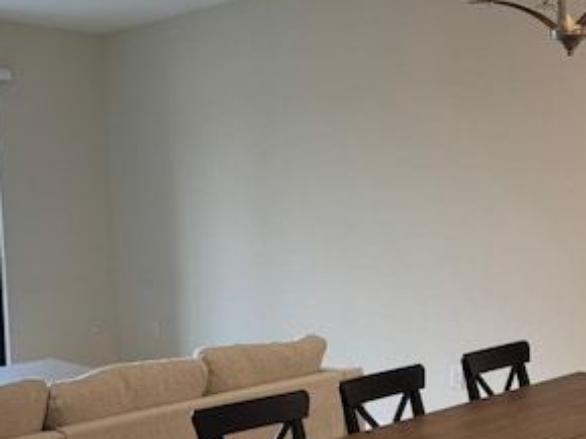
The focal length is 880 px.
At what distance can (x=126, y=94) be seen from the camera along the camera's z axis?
6893 millimetres

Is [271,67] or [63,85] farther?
[63,85]

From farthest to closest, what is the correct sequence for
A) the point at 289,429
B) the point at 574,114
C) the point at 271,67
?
the point at 271,67 → the point at 574,114 → the point at 289,429

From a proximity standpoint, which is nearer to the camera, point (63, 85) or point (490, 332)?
point (490, 332)

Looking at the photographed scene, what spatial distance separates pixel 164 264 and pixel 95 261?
695 mm

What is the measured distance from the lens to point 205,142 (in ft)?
20.5

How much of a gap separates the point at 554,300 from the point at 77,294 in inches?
153

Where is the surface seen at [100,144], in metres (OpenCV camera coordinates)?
(-1.55, -0.59, 7.06)

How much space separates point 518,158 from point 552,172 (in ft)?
0.66

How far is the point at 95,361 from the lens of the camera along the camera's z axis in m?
6.94

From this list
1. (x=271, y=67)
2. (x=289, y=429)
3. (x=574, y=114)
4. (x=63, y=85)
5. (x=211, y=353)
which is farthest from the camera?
(x=63, y=85)

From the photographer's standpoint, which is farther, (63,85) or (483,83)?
(63,85)

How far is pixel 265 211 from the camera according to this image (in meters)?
5.85

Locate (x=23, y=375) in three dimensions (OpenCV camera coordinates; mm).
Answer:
(-1541, 887, 4895)

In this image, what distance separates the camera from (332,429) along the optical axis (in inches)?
143

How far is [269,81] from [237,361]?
109 inches

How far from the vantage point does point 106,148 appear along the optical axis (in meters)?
7.09

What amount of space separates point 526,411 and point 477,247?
1967mm

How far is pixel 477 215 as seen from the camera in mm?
4725

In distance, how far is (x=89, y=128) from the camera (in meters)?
7.00

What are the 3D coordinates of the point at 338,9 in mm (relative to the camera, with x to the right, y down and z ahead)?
(262, -1227, 5353)

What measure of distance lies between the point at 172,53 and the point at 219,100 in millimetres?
607

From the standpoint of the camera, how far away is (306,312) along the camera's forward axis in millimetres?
5612
